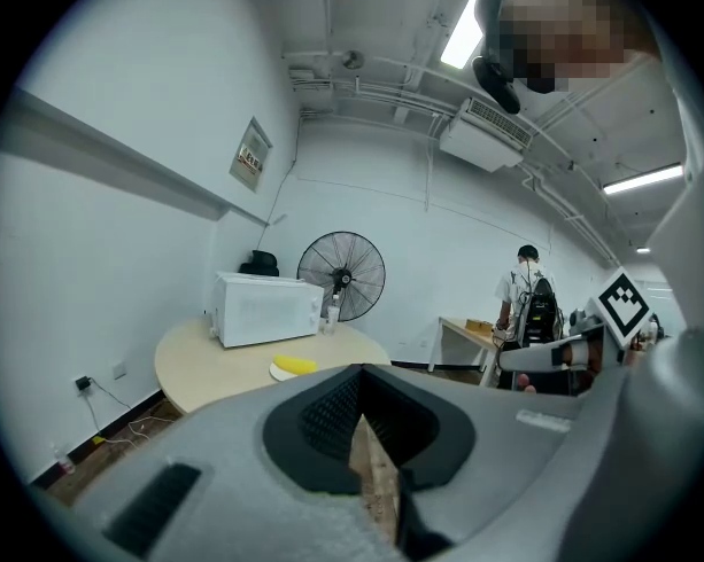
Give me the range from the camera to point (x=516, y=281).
Approximately 100.5 centimeters.

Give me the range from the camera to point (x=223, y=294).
Approximately 54.2 centimeters.

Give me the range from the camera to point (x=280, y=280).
Approximately 86.7 centimeters.

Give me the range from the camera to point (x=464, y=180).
Approximately 195.7 centimeters.

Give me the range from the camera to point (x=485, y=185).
Approximately 196.0 centimeters.

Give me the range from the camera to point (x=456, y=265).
Approximately 202.4 centimeters.

